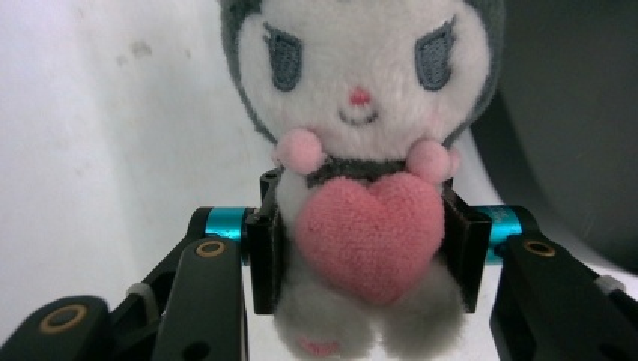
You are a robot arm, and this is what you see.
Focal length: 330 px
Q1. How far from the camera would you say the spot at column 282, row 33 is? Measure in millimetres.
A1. approximately 63 millimetres

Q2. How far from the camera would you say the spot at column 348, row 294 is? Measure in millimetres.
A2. approximately 72 millimetres

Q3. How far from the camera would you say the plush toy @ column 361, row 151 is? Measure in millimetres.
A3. approximately 70 millimetres

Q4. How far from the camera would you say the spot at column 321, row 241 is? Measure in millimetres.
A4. approximately 69 millimetres

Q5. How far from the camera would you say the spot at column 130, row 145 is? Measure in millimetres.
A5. approximately 143 millimetres

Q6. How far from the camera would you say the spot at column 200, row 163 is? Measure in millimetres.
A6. approximately 145 millimetres

